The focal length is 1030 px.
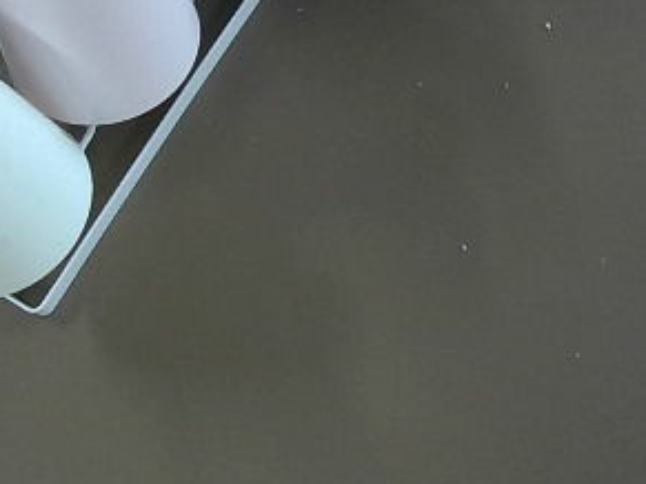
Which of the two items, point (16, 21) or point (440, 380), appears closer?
point (16, 21)

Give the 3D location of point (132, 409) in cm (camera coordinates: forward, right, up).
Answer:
(45.9, -8.4, -7.4)

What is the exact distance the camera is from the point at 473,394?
451mm

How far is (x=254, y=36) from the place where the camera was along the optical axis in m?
0.487

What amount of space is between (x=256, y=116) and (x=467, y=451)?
0.178 metres

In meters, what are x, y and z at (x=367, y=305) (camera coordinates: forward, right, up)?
(0.461, 0.020, -0.028)

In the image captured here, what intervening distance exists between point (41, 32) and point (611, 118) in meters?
0.257

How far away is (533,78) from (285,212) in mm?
130

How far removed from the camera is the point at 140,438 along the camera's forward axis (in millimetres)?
457

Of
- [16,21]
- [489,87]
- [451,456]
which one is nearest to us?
[16,21]

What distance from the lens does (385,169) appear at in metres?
0.471

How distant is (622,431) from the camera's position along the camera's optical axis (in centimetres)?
44.4

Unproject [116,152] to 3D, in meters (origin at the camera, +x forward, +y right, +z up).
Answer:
(0.479, -0.096, 0.042)

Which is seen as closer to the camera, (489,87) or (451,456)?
(451,456)

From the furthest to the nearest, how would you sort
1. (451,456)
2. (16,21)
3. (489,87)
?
(489,87), (451,456), (16,21)

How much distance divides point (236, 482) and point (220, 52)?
197 millimetres

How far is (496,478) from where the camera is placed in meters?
0.444

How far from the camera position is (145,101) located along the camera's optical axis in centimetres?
38.5

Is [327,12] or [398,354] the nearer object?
[398,354]

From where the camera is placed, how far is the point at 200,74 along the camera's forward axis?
0.481 meters

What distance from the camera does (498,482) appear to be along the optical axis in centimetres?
44.3

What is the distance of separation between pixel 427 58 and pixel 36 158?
202 mm

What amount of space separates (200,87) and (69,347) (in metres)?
0.134
